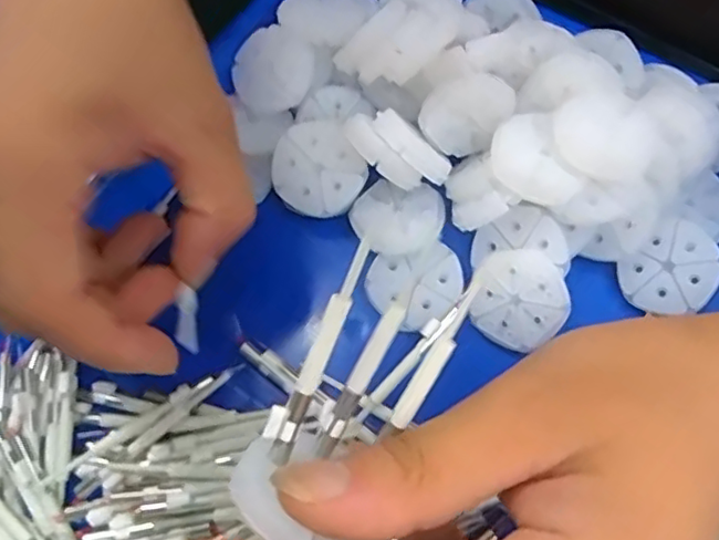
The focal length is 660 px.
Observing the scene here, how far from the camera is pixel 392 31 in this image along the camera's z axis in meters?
0.260

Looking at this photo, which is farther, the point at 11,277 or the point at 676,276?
the point at 676,276

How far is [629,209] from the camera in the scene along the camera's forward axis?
0.804 ft

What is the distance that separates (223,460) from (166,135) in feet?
0.378

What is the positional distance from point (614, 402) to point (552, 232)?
11.3cm

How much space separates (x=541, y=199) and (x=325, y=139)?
91mm

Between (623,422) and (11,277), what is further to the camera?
(11,277)

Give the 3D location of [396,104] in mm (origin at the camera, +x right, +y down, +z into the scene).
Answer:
(17, -72, 283)

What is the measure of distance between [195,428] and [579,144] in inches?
6.94

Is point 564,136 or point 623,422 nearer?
point 623,422

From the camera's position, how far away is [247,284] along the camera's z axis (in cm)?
27.3

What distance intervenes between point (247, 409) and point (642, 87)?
20.0cm

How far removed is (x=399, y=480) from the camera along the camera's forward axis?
144 mm

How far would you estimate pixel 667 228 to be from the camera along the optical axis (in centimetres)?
25.4

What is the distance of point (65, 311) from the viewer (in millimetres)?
196

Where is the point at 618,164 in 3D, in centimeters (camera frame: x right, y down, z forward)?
(9.6, -3.9, 23.6)

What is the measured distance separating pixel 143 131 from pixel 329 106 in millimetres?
105

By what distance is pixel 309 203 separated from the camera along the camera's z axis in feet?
0.903

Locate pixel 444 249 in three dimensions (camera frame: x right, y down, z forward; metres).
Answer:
(0.035, -0.009, 0.270)

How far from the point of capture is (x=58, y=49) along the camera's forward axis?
0.200 m

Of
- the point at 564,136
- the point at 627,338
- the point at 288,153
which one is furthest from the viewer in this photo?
the point at 288,153

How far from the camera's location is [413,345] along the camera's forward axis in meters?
0.257

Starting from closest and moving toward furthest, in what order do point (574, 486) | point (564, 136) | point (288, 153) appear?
point (574, 486), point (564, 136), point (288, 153)
